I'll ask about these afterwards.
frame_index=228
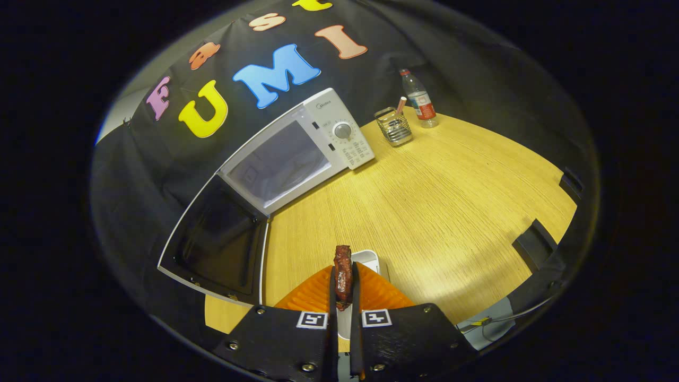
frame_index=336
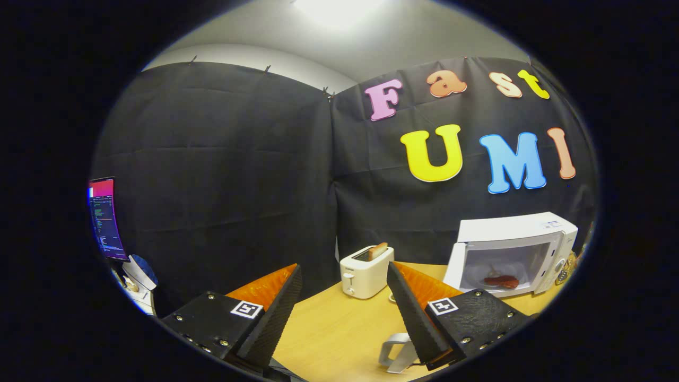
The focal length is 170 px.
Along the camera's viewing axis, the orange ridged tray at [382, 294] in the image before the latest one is 88 mm out.
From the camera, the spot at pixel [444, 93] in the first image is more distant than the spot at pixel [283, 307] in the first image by 465 mm.
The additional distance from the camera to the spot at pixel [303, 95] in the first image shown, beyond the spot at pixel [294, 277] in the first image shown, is 346 mm.
